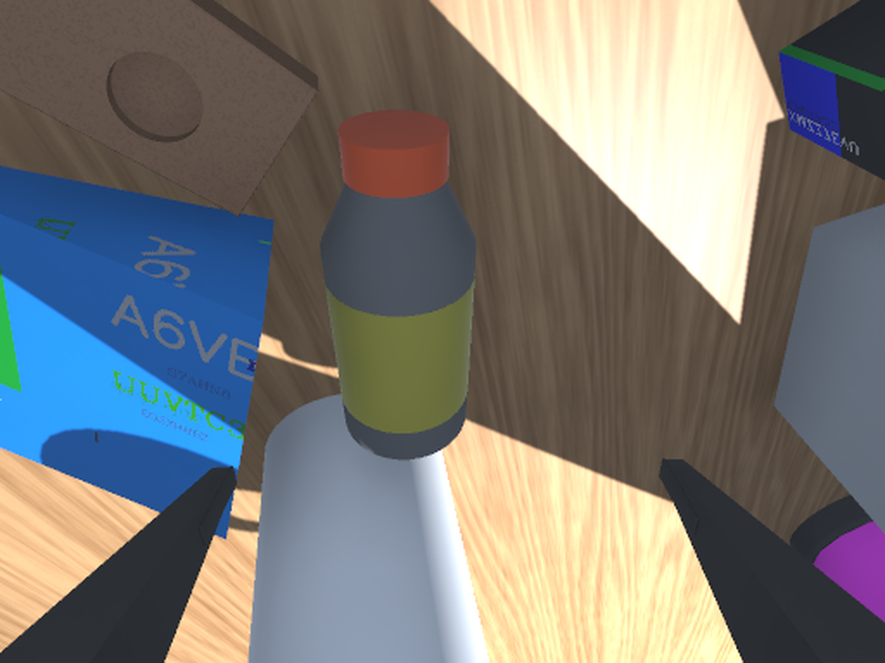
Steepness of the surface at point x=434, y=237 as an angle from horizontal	37°
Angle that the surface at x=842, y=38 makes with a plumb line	0°
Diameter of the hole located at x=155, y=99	2.2 centimeters
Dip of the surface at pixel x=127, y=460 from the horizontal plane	24°
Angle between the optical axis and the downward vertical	41°
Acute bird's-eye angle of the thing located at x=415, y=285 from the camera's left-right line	89°
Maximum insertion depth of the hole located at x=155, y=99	0.4 centimeters
